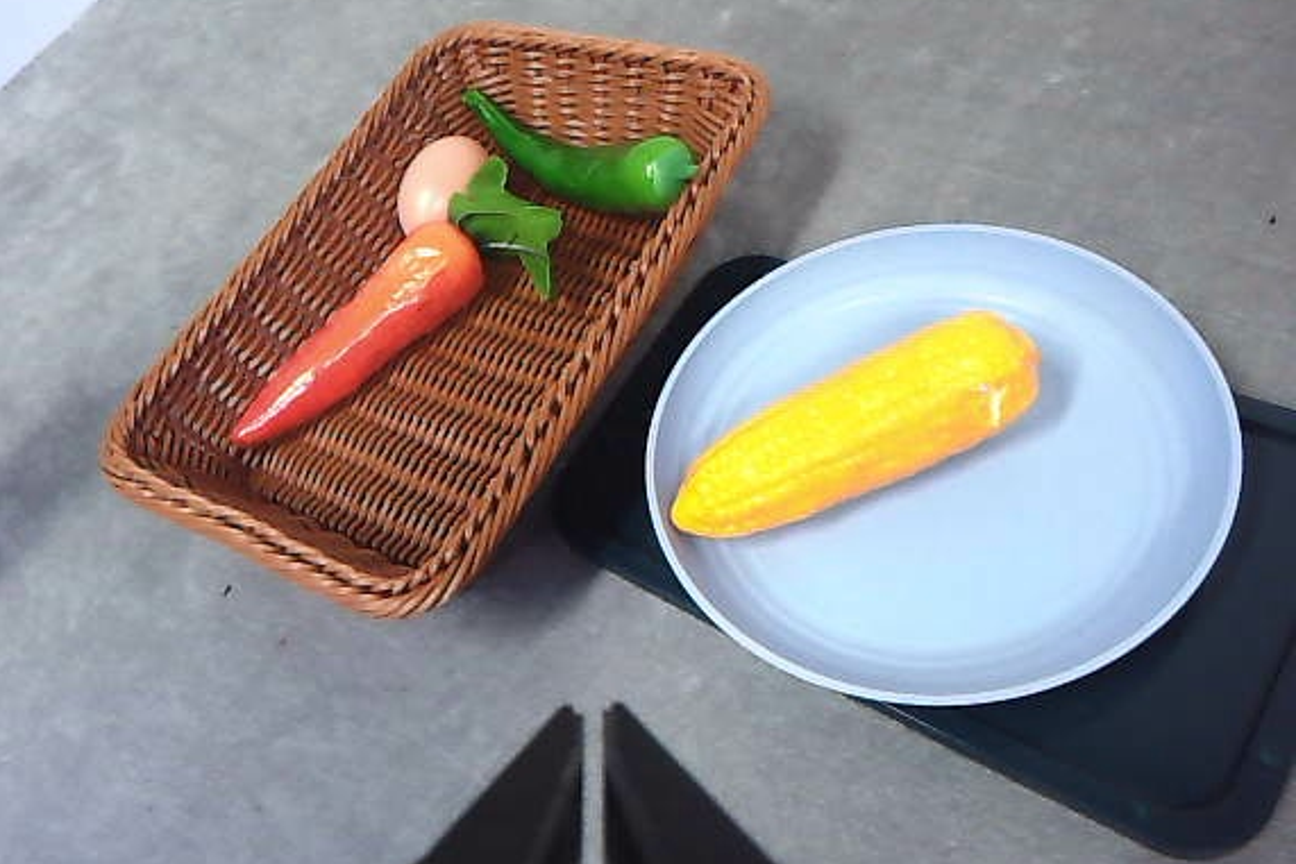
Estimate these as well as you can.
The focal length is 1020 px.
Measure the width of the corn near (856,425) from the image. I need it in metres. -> 0.043
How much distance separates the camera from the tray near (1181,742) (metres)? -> 0.317
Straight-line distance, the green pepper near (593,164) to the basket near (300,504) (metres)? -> 0.202
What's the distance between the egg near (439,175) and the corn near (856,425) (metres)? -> 0.243
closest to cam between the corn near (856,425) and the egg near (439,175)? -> corn
